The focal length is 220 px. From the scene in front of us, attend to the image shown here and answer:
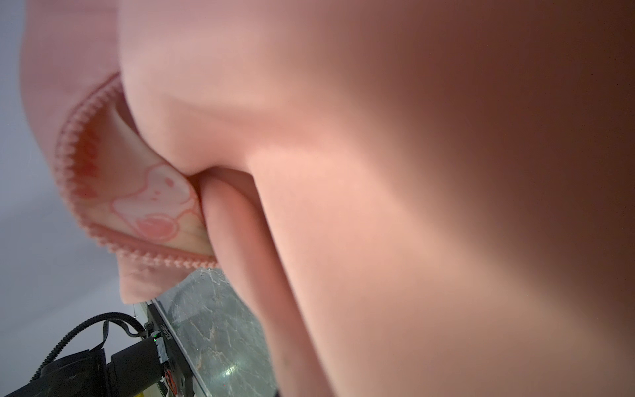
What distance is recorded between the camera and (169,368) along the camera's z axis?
1.085 ft

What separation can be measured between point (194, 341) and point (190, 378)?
0.068 metres

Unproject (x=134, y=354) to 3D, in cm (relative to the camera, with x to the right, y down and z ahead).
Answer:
(-27.1, 22.1, 32.3)

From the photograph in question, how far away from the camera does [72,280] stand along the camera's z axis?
0.499m

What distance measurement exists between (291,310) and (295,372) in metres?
0.020

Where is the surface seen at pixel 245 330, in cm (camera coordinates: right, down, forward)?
(-6.0, 10.5, 17.9)

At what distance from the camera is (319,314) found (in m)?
0.078

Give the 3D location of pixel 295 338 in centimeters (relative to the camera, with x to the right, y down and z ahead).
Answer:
(-0.8, 4.6, 7.4)

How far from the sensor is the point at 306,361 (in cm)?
6.9

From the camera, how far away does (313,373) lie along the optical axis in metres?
0.066

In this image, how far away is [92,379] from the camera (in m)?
0.277

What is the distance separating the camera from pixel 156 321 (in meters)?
0.378

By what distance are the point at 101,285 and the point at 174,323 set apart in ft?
1.247

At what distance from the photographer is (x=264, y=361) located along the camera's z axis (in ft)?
0.536

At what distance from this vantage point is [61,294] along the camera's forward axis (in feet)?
1.615

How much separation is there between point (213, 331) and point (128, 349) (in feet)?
0.714

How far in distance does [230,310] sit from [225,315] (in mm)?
14

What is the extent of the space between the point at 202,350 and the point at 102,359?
15.9 centimetres
